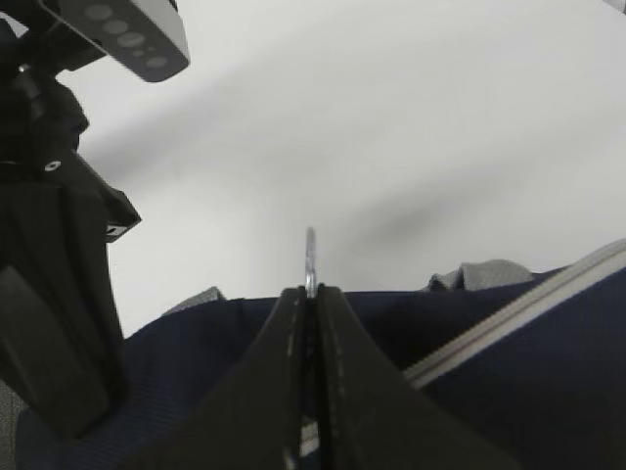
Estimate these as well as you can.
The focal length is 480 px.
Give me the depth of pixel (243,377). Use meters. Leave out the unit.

0.078

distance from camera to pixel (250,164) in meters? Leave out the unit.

0.471

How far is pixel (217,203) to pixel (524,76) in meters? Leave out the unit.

0.303

